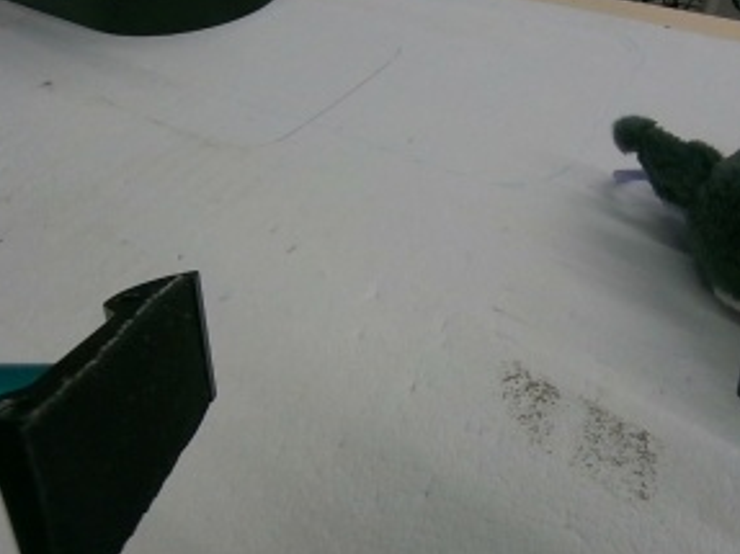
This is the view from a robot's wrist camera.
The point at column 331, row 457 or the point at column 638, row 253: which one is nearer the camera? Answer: The point at column 331, row 457 sits closer.
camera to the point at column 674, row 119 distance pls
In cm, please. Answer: I'd say 26.8 cm.
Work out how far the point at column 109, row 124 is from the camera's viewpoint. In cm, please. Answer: Somewhere near 30.6 cm.
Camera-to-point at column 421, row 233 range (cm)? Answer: Looks like 22.7 cm.
